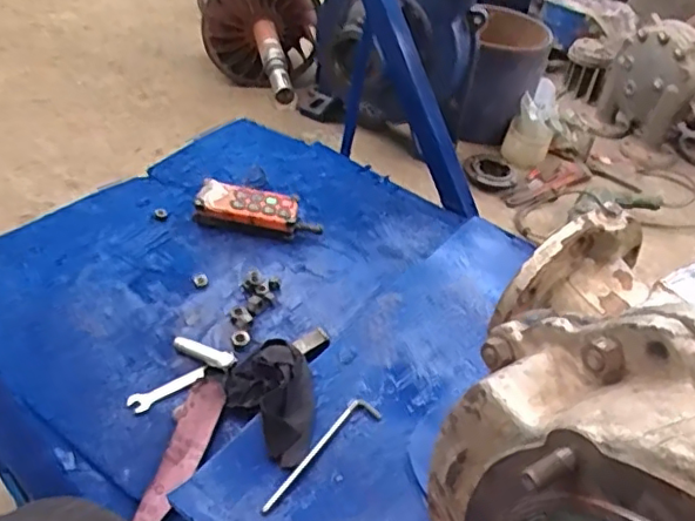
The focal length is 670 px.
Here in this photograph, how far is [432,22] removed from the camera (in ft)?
5.13

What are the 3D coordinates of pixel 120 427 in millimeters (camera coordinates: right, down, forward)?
(-262, 193, 772)

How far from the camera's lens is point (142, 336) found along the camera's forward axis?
2.865ft

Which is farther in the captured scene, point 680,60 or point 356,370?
point 680,60

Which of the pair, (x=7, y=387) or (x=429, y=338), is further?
(x=429, y=338)

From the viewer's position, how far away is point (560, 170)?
5.812 feet

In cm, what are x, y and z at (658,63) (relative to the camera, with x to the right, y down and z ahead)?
(84.0, -53.2, 180.7)

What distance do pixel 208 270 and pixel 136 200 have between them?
204 millimetres

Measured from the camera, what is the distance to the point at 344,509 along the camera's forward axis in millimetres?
719

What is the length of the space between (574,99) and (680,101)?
1.411ft

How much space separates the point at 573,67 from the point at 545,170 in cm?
56.3

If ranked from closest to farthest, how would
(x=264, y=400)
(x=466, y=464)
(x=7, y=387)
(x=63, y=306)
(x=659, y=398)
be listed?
(x=659, y=398) < (x=466, y=464) < (x=7, y=387) < (x=264, y=400) < (x=63, y=306)

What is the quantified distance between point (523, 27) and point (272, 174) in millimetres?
1098

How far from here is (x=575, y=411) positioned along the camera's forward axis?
17.19 inches

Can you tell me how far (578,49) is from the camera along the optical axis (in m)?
2.14

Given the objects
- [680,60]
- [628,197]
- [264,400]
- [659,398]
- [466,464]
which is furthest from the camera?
[680,60]

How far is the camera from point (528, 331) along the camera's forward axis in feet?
1.76

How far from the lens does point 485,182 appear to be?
1.67 m

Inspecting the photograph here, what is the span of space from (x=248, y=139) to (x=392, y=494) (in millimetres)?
728

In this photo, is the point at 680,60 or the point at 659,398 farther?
the point at 680,60

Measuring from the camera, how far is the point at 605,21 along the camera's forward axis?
2218 millimetres

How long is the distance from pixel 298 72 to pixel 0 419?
4.941ft

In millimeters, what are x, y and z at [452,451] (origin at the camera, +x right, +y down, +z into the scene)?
(83, 151, 528)
